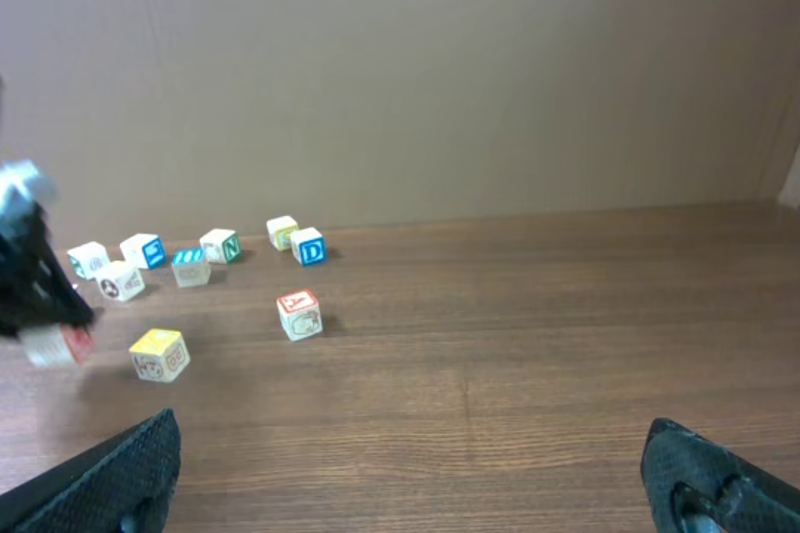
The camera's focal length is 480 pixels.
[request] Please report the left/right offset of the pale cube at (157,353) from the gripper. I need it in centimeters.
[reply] 19.9 to the left
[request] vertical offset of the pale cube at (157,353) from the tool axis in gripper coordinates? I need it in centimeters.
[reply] 14.6 down
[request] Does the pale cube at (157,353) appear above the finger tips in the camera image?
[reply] yes
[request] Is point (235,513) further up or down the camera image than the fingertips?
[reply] down
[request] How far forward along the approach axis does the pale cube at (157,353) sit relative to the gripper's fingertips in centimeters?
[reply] 23.7
